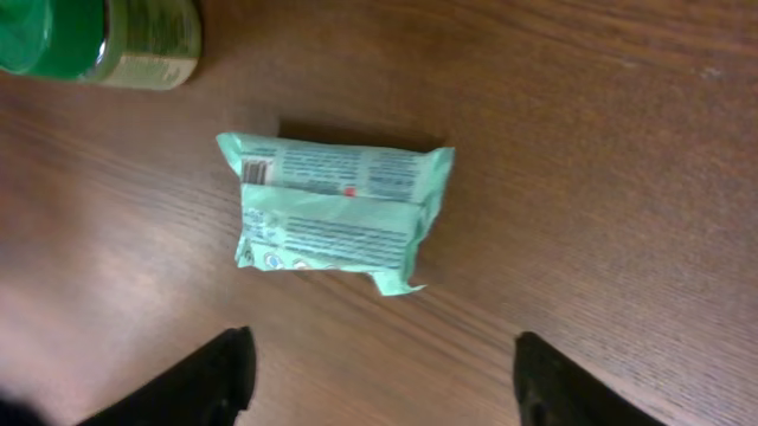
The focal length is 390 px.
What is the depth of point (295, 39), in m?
0.212
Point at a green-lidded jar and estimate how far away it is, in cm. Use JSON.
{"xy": [102, 34], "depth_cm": 17.4}
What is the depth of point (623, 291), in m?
0.175
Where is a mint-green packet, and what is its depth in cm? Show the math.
Pixel: (338, 213)
Opposite edges: (242, 209), (433, 222)
Span in the image = sqrt((433 - 242)^2 + (222 - 209)^2) = 191 px
Physical span: about 9.4 cm
Depth = focal length * physical span / span in the image = 390 * 9.4 / 191 = 19.2 cm
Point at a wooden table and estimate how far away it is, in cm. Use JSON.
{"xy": [616, 141], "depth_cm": 16.4}
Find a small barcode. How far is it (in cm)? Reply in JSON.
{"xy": [256, 172], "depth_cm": 18.8}
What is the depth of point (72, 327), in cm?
36.2
